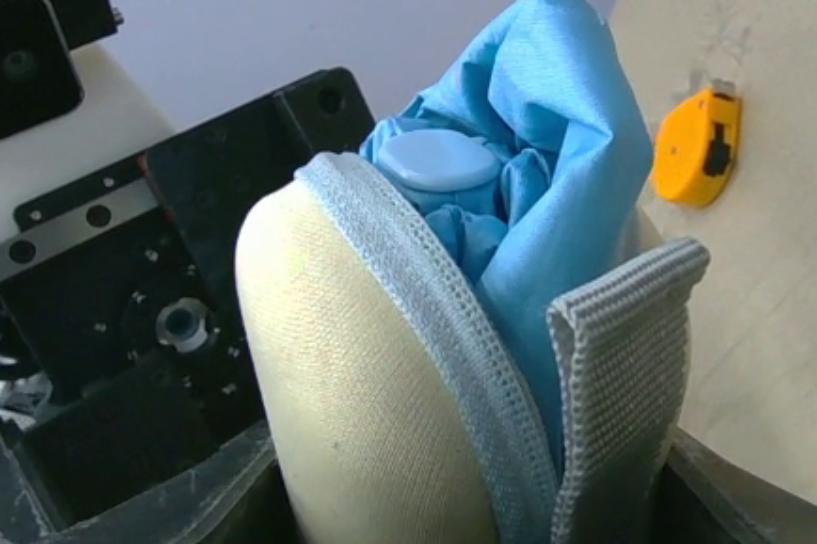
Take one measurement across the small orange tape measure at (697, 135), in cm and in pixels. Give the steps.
Actual size ≈ 6.0 cm
Edges: (688, 206), (703, 90)
Size in the image = √((703 − 688)² + (206 − 90)²) = 117 px
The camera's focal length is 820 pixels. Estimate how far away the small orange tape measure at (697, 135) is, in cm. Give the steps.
Distance from the camera = focal length × actual size ÷ size in the image = 820 × 6.0 ÷ 117 = 42.1 cm
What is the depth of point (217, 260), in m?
0.220
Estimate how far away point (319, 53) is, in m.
0.662
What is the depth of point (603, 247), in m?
0.093
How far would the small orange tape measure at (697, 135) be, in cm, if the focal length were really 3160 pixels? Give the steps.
Distance from the camera = focal length × actual size ÷ size in the image = 3160 × 6.0 ÷ 117 = 162.1 cm
